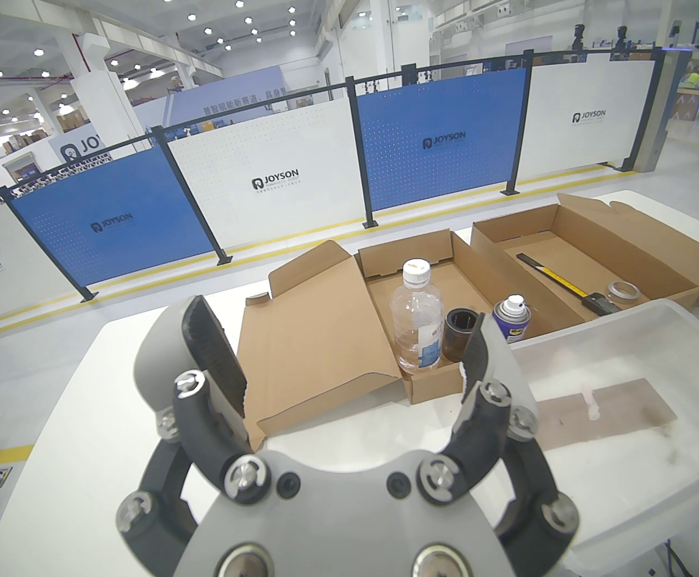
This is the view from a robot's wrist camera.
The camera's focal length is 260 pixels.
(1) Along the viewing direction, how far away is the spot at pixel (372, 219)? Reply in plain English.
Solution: The distance from the camera to the spot at pixel (372, 219) is 254.5cm.
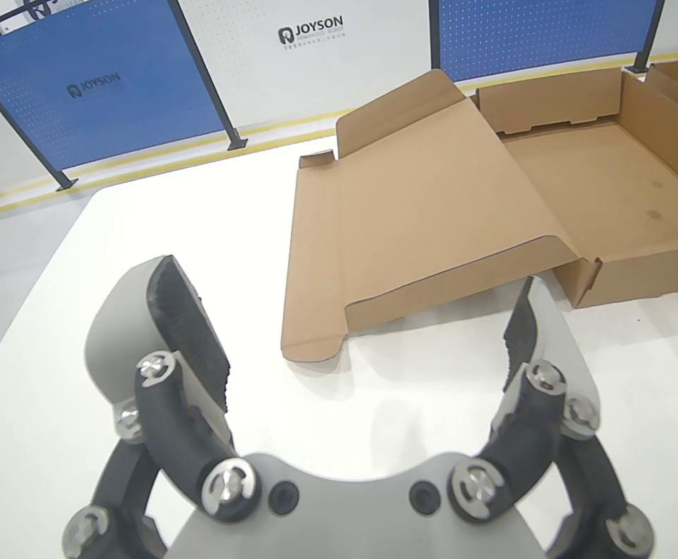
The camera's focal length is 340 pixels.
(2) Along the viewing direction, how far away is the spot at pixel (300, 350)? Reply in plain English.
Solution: The distance from the camera to the spot at pixel (300, 350) is 31.1cm.
